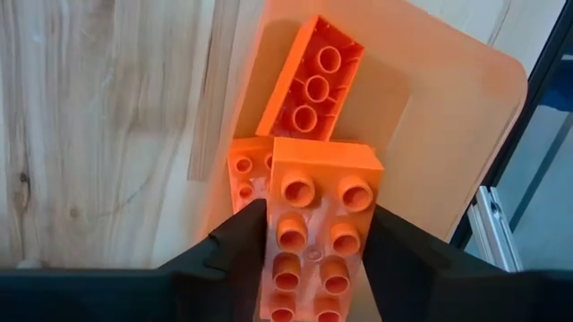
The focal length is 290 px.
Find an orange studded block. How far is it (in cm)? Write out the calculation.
Pixel: (301, 113)
Endpoints: (281, 72), (345, 99)
Span in the image = sqrt((345 - 281)**2 + (99 - 72)**2) = 69 px
True span ~ 3.8 cm
Distance = focal length * true span / span in the image = 290 * 3.8 / 69 = 16.0 cm
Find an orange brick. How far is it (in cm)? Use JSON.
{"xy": [249, 160], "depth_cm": 15.1}
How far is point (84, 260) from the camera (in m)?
0.181
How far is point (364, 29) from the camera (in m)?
0.174
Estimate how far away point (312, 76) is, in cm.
14.3
